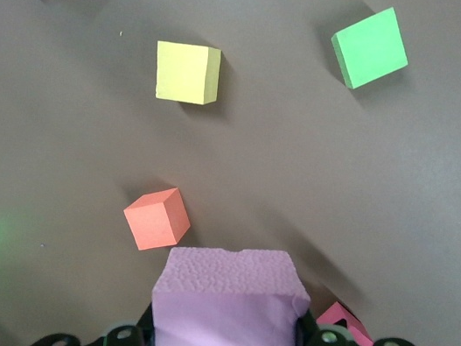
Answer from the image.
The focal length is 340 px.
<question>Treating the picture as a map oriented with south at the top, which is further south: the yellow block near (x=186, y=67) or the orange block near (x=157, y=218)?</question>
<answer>the yellow block</answer>
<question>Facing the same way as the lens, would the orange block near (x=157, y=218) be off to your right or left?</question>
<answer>left</answer>
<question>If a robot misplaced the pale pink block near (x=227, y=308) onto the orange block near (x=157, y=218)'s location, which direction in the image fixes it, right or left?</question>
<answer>right</answer>
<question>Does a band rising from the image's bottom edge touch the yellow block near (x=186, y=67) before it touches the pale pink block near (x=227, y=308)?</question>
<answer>no</answer>
